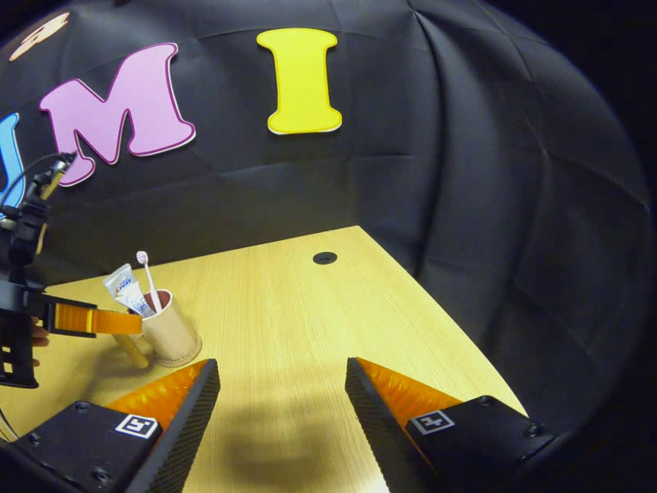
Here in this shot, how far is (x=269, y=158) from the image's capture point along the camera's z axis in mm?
517

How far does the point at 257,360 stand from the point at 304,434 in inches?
5.42

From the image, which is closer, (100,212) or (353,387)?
(353,387)

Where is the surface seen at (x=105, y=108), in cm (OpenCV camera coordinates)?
(-43.7, -34.8, 29.8)

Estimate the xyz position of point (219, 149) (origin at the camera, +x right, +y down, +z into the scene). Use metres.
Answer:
(-0.219, -0.237, 0.466)

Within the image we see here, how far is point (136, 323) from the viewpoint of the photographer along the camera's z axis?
216 mm

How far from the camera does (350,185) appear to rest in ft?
2.028

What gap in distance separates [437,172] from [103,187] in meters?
0.844

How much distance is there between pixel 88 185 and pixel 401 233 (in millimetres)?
839

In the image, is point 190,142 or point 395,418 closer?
point 395,418

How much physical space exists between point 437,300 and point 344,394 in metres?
0.568

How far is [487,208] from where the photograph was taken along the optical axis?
0.546 metres

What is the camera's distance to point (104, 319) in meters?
0.173

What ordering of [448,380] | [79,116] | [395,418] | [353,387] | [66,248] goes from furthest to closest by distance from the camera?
[66,248] > [79,116] > [448,380] > [353,387] > [395,418]

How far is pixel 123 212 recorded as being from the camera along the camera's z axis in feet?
1.495

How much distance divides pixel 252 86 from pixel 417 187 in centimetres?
50.5

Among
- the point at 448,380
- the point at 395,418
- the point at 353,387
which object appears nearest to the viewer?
the point at 395,418

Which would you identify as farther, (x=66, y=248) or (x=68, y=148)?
(x=66, y=248)

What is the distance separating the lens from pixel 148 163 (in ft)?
1.376

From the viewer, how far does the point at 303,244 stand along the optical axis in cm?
62.0

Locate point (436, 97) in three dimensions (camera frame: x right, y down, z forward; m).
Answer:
(0.319, -0.442, 0.531)

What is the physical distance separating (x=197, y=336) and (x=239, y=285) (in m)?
0.158

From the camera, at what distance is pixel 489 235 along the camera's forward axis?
0.560m
